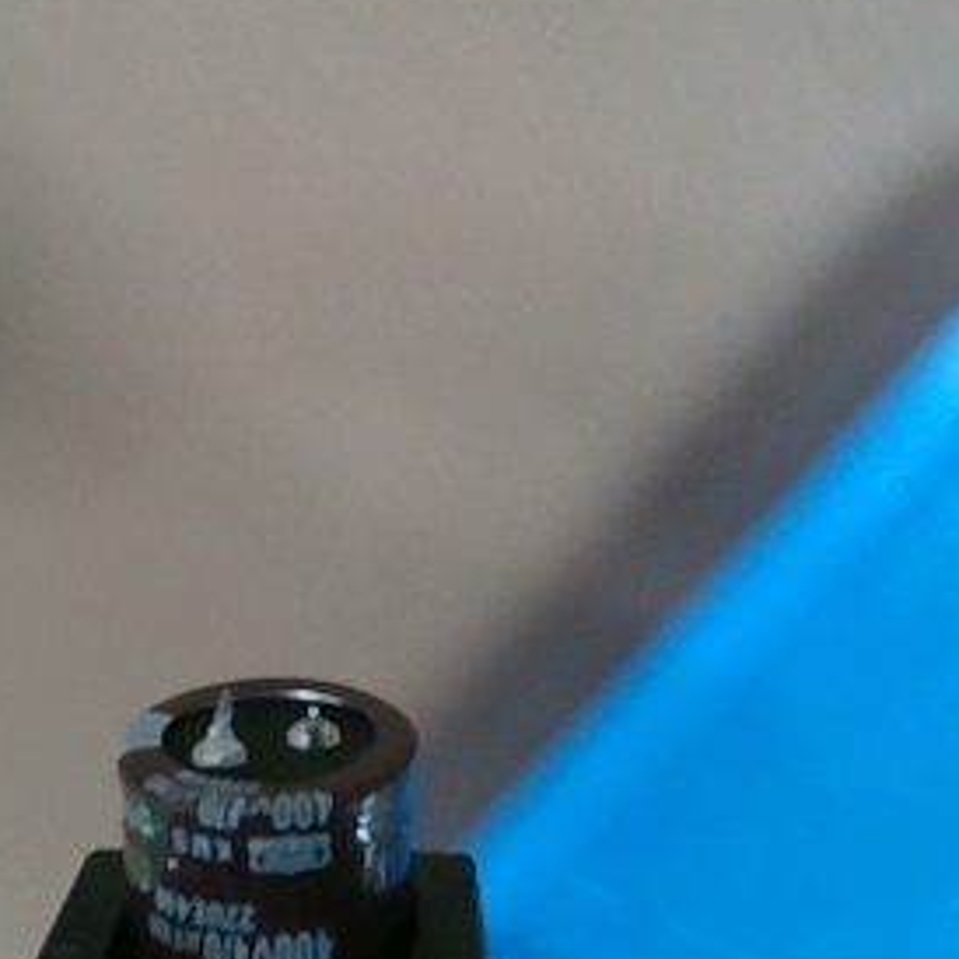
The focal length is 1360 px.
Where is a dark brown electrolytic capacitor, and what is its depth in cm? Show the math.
Location: (267, 785)
Opposite edges: (141, 941), (407, 941)
Apparent size = 407 - 141 = 266 px
Real size ≈ 2.7 cm
Depth = focal length × real size / apparent size = 1360 × 2.7 / 266 = 13.8 cm
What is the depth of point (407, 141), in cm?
25.7
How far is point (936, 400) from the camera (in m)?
0.24
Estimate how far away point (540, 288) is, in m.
0.27
